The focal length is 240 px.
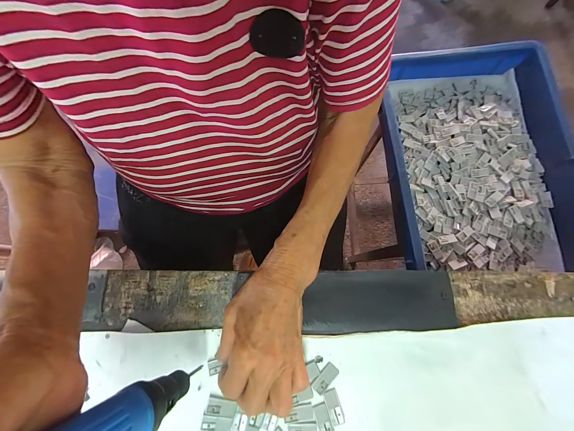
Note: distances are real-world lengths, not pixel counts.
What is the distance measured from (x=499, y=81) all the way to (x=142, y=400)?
73.9 cm

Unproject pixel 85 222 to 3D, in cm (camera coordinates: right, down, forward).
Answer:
(-18.3, 0.7, 22.2)

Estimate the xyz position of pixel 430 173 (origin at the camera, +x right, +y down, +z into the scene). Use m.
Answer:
(0.249, -0.073, 0.425)

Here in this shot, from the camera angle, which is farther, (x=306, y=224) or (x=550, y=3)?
(x=550, y=3)

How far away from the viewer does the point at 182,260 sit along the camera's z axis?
449mm

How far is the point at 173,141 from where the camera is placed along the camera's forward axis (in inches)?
8.68

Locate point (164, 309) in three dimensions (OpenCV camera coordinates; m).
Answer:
(-0.127, 0.098, 0.254)

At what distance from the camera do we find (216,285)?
0.258 meters

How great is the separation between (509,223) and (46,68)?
1.890 feet

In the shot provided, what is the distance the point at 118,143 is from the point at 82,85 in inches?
2.00

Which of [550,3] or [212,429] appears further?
[550,3]

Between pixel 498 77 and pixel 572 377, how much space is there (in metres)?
0.537

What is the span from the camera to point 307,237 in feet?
0.736

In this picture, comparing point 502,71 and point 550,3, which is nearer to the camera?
point 502,71

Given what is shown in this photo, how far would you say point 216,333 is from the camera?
244mm

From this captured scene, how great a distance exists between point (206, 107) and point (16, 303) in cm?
17.3

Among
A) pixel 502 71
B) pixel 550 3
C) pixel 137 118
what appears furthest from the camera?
pixel 550 3

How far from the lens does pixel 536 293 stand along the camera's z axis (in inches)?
9.67

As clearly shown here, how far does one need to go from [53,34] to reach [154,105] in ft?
0.201

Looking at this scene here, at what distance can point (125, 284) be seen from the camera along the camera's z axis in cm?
26.1

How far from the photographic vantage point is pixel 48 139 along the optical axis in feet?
0.713

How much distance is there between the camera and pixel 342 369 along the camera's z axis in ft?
0.786

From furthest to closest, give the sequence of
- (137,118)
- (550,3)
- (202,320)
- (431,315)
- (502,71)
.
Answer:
1. (550,3)
2. (502,71)
3. (202,320)
4. (431,315)
5. (137,118)
